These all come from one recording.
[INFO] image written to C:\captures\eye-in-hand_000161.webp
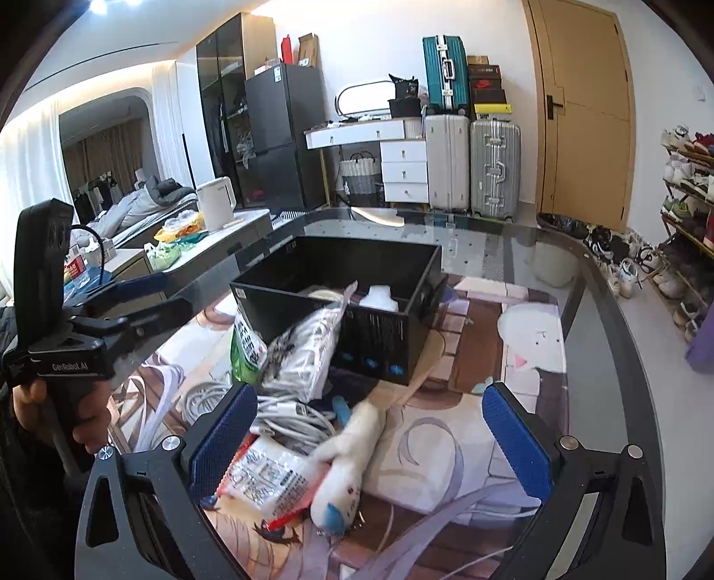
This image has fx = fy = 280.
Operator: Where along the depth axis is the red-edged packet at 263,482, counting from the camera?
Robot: about 13.4 centimeters
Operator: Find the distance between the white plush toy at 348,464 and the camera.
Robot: about 13.5 centimeters
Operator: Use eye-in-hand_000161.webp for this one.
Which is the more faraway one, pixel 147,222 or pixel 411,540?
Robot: pixel 147,222
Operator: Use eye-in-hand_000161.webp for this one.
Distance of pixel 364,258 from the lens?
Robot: about 30.5 centimeters
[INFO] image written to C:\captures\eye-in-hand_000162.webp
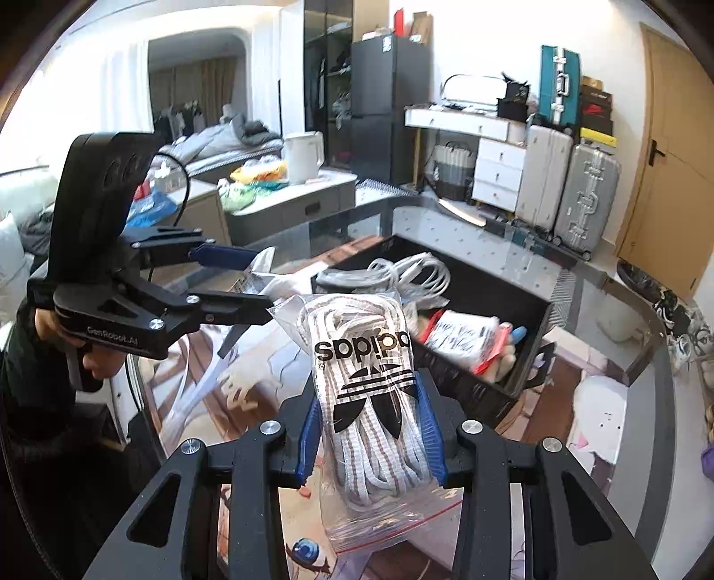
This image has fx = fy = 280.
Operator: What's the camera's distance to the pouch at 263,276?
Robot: about 16.8 centimeters
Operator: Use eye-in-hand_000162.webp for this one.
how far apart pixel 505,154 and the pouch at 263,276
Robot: about 195.4 centimeters
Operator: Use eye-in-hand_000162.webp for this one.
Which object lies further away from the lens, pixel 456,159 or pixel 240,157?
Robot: pixel 456,159
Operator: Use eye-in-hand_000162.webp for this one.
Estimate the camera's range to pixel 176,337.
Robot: about 11.0 centimeters
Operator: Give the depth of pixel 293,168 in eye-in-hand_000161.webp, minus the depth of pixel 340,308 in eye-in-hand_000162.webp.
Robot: 197.5 centimeters
